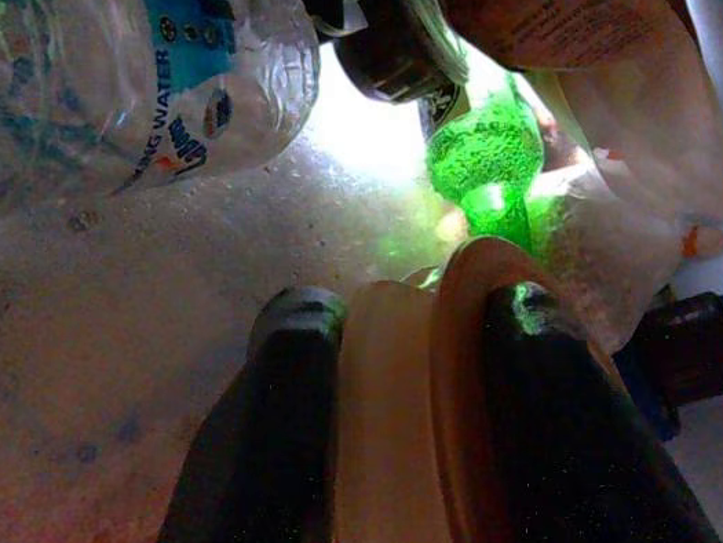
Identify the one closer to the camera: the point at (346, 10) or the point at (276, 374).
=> the point at (276, 374)
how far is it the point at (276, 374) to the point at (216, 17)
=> 70 millimetres
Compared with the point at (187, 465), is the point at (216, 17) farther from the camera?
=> yes
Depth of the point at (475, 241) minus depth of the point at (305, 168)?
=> -126 millimetres
